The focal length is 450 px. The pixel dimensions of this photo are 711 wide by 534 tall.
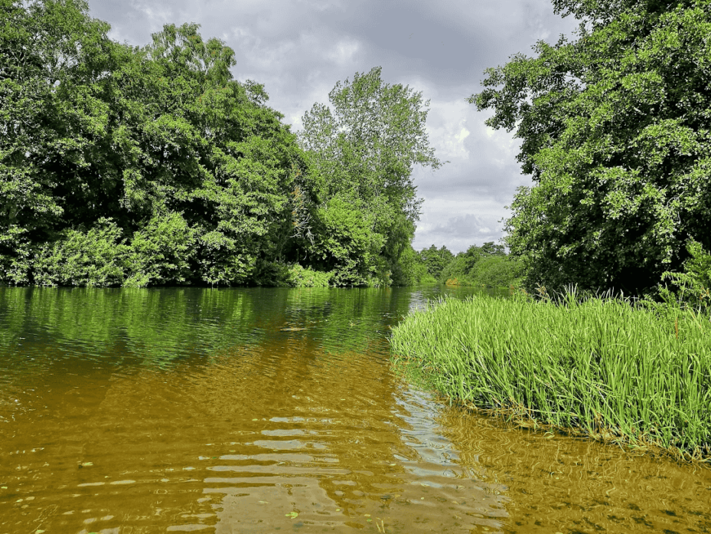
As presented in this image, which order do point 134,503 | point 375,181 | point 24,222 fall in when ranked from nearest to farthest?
point 134,503 → point 24,222 → point 375,181

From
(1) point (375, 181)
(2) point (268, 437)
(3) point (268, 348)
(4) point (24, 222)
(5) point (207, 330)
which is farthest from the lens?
(1) point (375, 181)

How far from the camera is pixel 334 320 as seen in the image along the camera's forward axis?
1597 centimetres

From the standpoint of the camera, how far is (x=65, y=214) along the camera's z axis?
2933 cm

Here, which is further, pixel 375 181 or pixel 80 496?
pixel 375 181

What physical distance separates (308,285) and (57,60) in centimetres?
2457

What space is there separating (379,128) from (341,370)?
4132 cm

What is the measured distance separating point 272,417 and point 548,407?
3261 millimetres

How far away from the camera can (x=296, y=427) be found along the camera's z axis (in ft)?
16.7

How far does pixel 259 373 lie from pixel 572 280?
15.7m

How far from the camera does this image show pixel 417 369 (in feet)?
28.2

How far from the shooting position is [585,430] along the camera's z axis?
5.02 metres

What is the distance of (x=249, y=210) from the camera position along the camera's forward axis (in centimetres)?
3448

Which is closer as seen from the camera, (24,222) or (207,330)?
(207,330)

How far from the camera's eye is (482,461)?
432 cm

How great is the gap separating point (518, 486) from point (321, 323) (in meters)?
11.4

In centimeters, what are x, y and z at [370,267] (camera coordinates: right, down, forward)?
(162, -1, 4926)

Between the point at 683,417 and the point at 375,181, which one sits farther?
the point at 375,181

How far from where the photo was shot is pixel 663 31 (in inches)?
507

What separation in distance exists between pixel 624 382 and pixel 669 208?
9.96 m

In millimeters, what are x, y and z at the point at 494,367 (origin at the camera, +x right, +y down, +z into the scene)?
(1954, 1404, 6212)

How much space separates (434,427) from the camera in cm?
535

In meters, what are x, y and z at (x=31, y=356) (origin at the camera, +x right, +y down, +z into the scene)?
(-5.68, 1.57, 8.01)
